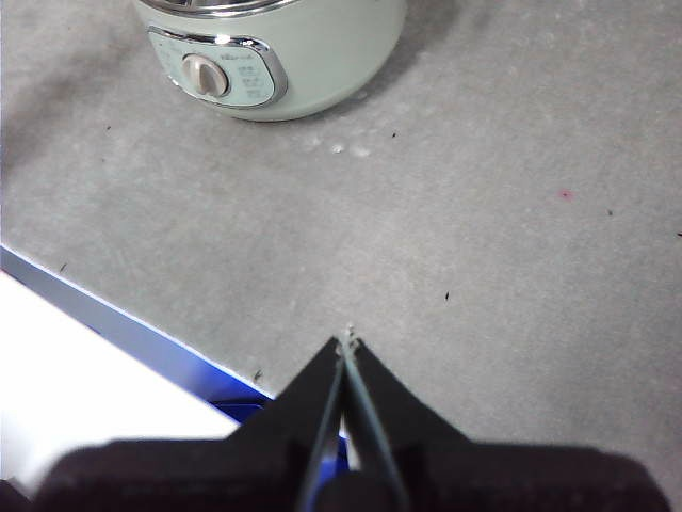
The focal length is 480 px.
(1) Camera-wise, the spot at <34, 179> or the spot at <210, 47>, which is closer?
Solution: The spot at <210, 47>
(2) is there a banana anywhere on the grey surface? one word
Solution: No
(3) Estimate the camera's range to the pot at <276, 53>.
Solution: Roughly 38.2 centimeters
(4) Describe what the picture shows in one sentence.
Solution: A dark gripper points over a speckled grey surface with a pale green electric pot at the upper left and a blue and white area beyond the surface's edge at the lower left.
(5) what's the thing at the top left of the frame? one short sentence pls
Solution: It's a pale green electric cooking pot with a control knob on the front.
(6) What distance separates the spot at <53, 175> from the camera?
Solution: Roughly 48.2 centimeters
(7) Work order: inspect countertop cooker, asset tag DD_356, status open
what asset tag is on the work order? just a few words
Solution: Asset tag DD_356
